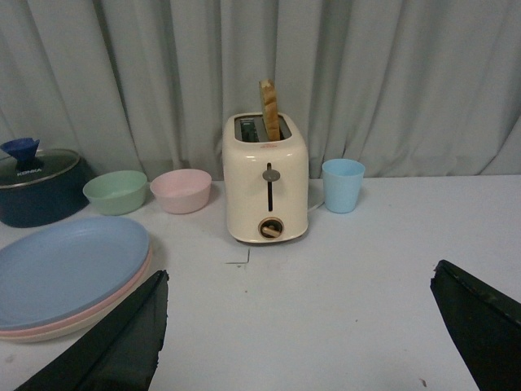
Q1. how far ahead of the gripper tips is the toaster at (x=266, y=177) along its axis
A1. 32.3cm

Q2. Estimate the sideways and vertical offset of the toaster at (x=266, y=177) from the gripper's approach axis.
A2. left 0.1cm / down 12.6cm

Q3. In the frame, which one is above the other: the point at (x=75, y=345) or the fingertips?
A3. the fingertips

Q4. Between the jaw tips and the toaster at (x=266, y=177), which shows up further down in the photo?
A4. the jaw tips

